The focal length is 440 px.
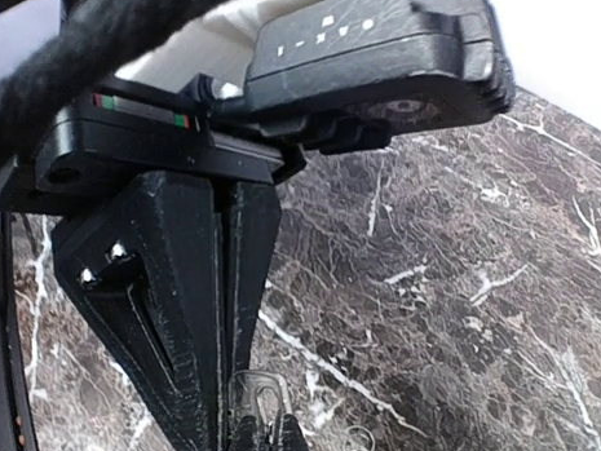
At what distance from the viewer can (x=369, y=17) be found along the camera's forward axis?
72 millimetres

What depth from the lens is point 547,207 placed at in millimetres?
401

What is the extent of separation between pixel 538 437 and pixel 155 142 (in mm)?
292

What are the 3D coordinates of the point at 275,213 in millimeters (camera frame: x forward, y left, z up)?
(133, 7, 4)

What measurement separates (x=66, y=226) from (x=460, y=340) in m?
0.28

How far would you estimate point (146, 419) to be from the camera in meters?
0.28

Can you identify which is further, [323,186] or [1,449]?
[323,186]

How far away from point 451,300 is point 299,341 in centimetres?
12.4

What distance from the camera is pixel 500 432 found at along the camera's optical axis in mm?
253

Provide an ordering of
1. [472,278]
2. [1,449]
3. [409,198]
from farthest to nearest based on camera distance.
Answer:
[409,198], [472,278], [1,449]

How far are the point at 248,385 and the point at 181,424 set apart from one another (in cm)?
2.4

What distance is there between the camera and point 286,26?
85mm

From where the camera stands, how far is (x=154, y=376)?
0.12 meters

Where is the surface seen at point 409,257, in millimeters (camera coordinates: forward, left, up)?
(371, -93, -28)

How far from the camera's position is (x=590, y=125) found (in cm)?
50.7

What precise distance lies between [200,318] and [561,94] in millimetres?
657

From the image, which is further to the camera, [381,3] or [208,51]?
[208,51]

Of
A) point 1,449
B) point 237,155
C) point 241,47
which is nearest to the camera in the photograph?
point 241,47

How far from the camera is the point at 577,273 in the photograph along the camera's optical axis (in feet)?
1.11

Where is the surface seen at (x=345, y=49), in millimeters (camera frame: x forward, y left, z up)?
(75, -8, 31)

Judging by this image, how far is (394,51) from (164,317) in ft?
0.27

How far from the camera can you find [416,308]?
0.33m

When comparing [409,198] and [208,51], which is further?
[409,198]
